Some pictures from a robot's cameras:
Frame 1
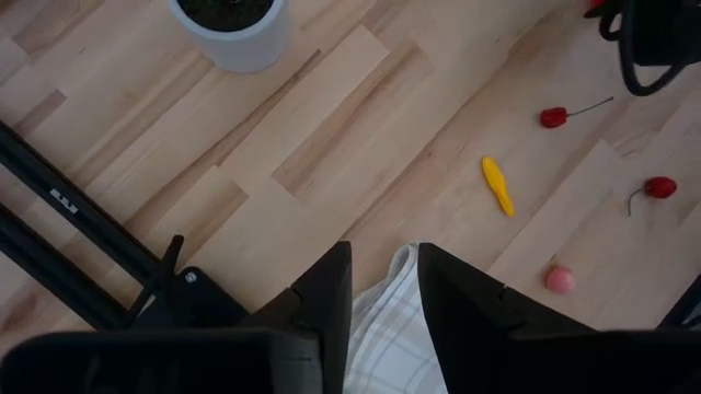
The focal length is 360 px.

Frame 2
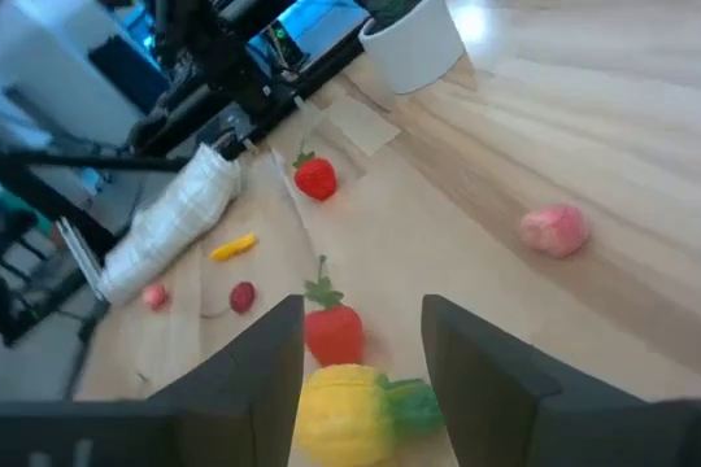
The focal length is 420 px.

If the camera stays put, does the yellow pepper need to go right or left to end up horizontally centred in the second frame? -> Right.
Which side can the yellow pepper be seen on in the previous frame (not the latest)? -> Right.
